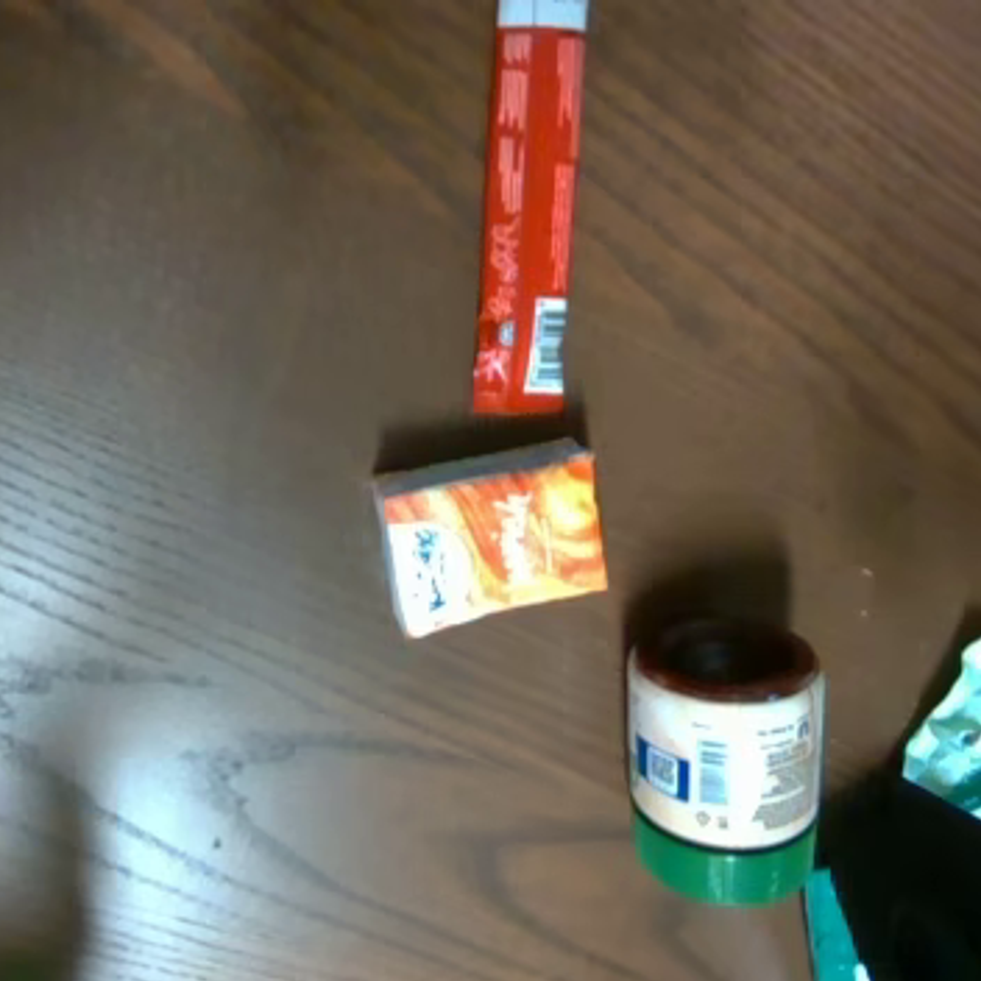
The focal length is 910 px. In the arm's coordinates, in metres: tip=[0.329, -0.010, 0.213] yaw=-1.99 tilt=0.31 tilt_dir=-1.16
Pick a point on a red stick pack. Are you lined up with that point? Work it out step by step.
Red stick pack: at (536, 101)
Where the gripper would land: (251, 452)
Error right in the picture ≈ 0.091 m
Error up in the picture ≈ 0.114 m
Picture right, in the arm's axes = (cos(yaw), sin(yaw)) = (cos(-1.99), sin(-1.99)) = (-0.407, -0.913)
Picture up, in the arm's axes = (-sin(yaw), cos(yaw)) = (0.913, -0.407)
Move = error right * picture right + error up * picture up = 0.091 * (-0.407, -0.913) + 0.114 * (0.913, -0.407) = (0.067, -0.129) m
New position = tip + move = (0.329, -0.010) + (0.067, -0.129) = (0.396, -0.139) m
Distance to move = sqrt(0.067^2 + (-0.129)^2) = 0.145 m
Lined up (within 0.02 m)? 0.145 >= 0.02, so no
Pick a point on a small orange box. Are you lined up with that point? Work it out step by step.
Small orange box: at (491, 516)
Where the gripper would land: (251, 452)
Error right in the picture ≈ 0.076 m
Error up in the picture ≈ -0.018 m
Picture right, in the arm's axes = (cos(yaw), sin(yaw)) = (cos(-1.99), sin(-1.99)) = (-0.407, -0.913)
Picture up, in the arm's axes = (-sin(yaw), cos(yaw)) = (0.913, -0.407)
Move = error right * picture right + error up * picture up = 0.076 * (-0.407, -0.913) + (-0.018) * (0.913, -0.407) = (-0.047, -0.062) m
New position = tip + move = (0.329, -0.010) + (-0.047, -0.062) = (0.282, -0.072) m
Distance to move = sqrt((-0.047)^2 + (-0.062)^2) = 0.078 m
Lined up (within 0.02 m)? 0.078 >= 0.02, so no
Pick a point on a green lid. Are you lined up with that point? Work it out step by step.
Green lid: at (714, 876)
Where the gripper would land: (251, 452)
Error right in the picture ≈ 0.155 m
Error up in the picture ≈ -0.146 m
Picture right, in the arm's axes = (cos(yaw), sin(yaw)) = (cos(-1.99), sin(-1.99)) = (-0.407, -0.913)
Picture up, in the arm's axes = (-sin(yaw), cos(yaw)) = (0.913, -0.407)
Move = error right * picture right + error up * picture up = 0.155 * (-0.407, -0.913) + (-0.146) * (0.913, -0.407) = (-0.196, -0.082) m
New position = tip + move = (0.329, -0.010) + (-0.196, -0.082) = (0.133, -0.092) m
Distance to move = sqrt((-0.196)^2 + (-0.082)^2) = 0.212 m
Lined up (within 0.02 m)? 0.212 >= 0.02, so no
